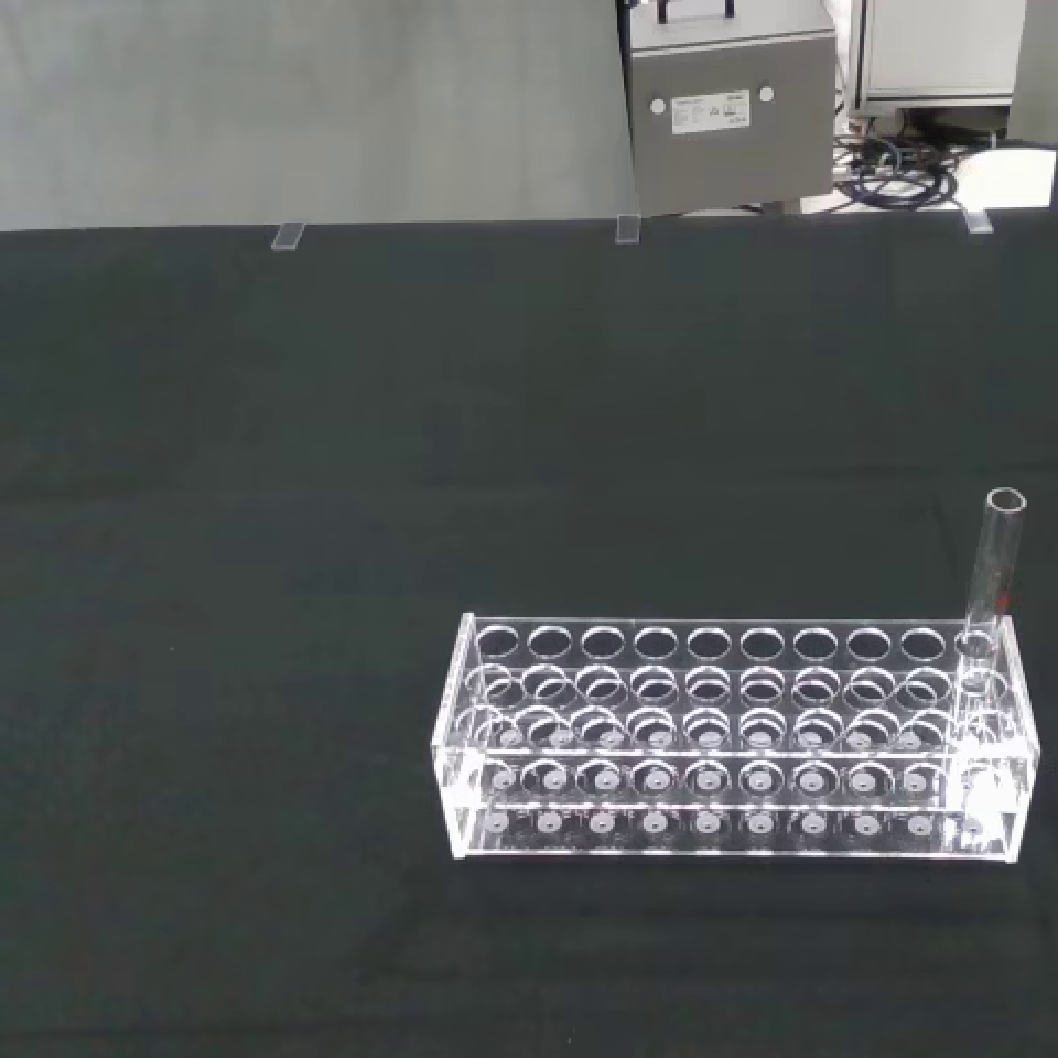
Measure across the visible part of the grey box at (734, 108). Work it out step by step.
Actual size ≈ 28.9 cm
Opposite edges: (631, 108), (832, 108)
Size in the image = 832 − 631 = 201 px
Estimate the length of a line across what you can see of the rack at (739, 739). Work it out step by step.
Actual size ≈ 25.0 cm
Opposite edges: (437, 712), (1024, 675)
Size in the image = √((1024 − 437)² + (712 − 675)²) = 588 px
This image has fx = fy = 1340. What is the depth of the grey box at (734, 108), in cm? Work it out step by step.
Depth = focal length × actual size / size in the image = 1340 × 28.9 / 201 = 192.7 cm
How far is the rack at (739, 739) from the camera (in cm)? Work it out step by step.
Depth = focal length × actual size / size in the image = 1340 × 25.0 / 588 = 57.0 cm
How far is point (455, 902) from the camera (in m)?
0.581
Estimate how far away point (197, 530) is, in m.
0.768
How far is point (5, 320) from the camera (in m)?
0.936
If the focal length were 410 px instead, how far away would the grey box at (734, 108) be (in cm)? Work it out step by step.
Depth = focal length × actual size / size in the image = 410 × 28.9 / 201 = 59.0 cm
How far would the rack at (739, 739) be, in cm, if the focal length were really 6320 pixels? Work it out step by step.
Depth = focal length × actual size / size in the image = 6320 × 25.0 / 588 = 268.7 cm
